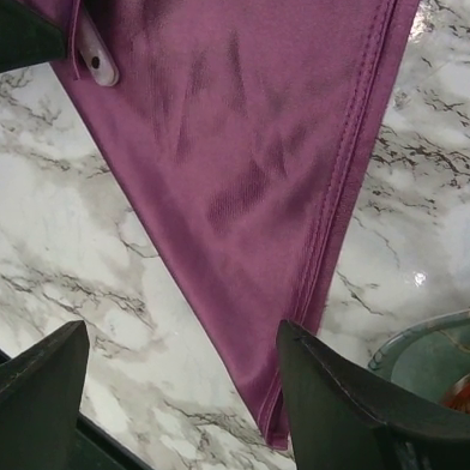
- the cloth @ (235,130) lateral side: right
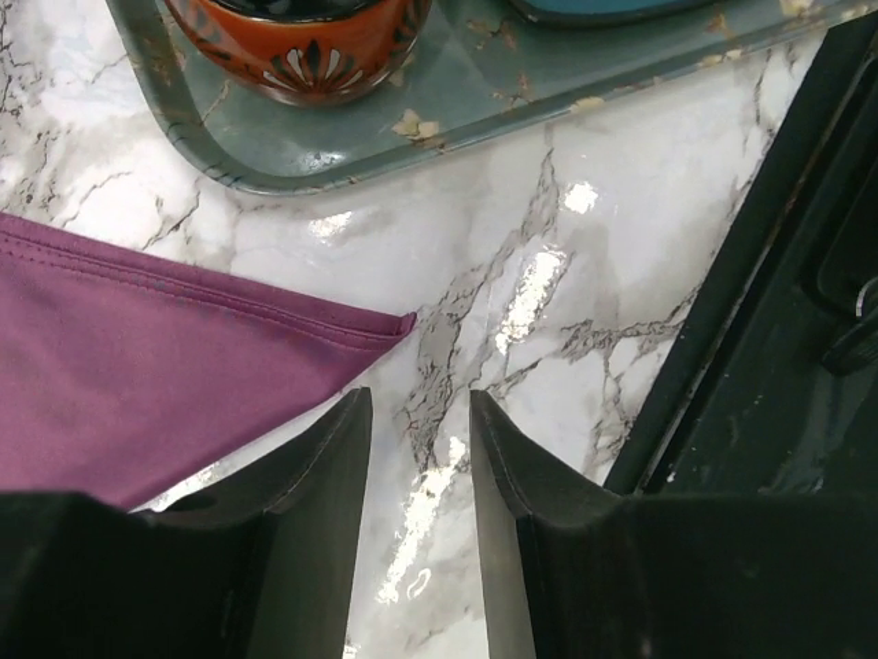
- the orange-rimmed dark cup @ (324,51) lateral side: left
